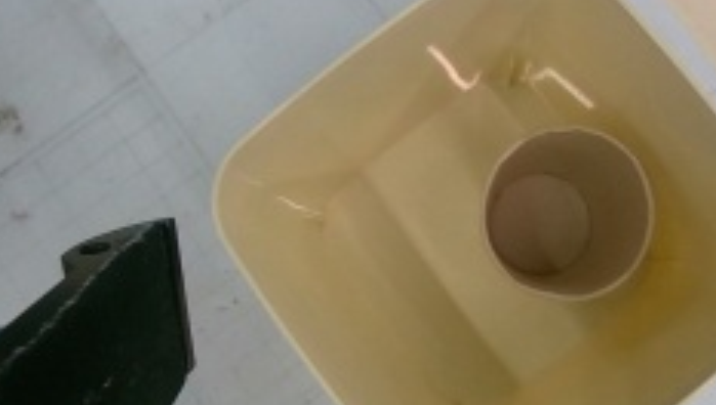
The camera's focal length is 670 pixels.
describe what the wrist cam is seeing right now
The camera is looking down into a yellowish-beige bin with rounded corners, and an open container sits inside it. A dark gripper finger comes in from the lower left. Behind them is a pale grey surface with faint lines and a few smudges.
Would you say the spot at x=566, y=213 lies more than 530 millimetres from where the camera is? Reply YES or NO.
NO
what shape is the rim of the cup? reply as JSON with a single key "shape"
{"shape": "round"}
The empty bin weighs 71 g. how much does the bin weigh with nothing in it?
The empty bin weighs 71 g.
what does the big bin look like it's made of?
It looks like smooth, slightly shiny plastic.
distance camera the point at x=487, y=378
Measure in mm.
~343 millimetres
